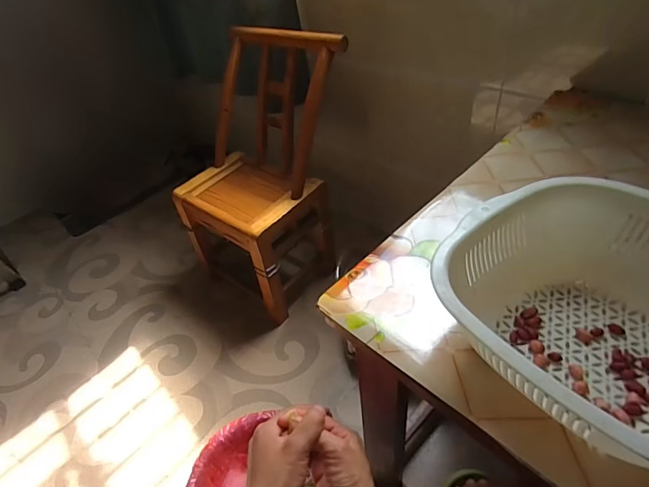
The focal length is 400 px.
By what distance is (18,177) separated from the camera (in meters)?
1.81

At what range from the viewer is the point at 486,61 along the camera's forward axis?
1.09 metres

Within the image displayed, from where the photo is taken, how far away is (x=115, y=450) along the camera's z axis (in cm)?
98.3

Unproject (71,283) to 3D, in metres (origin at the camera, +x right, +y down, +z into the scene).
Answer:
(-0.966, 0.152, 1.436)

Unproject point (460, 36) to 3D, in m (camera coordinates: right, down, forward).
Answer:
(0.349, -0.541, 1.066)

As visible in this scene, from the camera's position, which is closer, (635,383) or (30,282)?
(635,383)

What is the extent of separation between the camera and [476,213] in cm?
42.7

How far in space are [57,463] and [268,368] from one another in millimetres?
581

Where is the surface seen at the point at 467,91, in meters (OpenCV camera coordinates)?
(0.402, -0.435, 1.171)

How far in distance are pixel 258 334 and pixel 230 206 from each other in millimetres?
393

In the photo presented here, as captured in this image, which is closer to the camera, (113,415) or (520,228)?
(520,228)

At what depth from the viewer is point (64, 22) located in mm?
1630

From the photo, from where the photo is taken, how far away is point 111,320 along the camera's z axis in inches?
50.69

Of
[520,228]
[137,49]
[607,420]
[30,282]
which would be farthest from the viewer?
[137,49]

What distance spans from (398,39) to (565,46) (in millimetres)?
422

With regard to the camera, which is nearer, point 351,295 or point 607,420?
point 607,420

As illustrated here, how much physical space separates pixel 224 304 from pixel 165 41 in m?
1.23

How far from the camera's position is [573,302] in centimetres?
45.7

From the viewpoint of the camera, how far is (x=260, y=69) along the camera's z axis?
3.627 ft

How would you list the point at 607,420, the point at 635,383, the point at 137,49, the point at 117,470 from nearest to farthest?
the point at 607,420 → the point at 635,383 → the point at 117,470 → the point at 137,49

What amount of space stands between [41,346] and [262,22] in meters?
1.23

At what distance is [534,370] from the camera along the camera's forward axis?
0.980 feet

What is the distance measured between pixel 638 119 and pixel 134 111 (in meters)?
1.91
